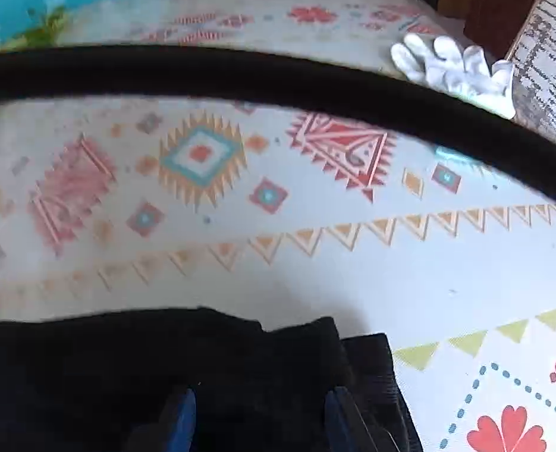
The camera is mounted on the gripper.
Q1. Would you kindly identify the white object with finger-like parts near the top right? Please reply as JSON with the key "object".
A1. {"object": "glove"}

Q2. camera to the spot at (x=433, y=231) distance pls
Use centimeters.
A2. ~19.1 cm

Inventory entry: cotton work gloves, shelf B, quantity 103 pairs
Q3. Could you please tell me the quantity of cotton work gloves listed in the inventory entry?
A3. The listed quantity is 103 pairs.

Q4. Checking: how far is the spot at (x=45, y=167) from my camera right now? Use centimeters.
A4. ~23.2 cm

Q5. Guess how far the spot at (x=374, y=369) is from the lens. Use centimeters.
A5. ~13.6 cm

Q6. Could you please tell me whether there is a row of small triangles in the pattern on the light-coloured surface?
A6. Yes, there is.

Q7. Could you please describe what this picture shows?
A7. A black piece of fabric lies on a white cloth printed with colourful geometric shapes, with a white glove near the top right and a dark curved band crossing the view.

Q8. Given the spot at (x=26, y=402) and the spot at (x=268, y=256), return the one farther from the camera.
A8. The spot at (x=268, y=256)

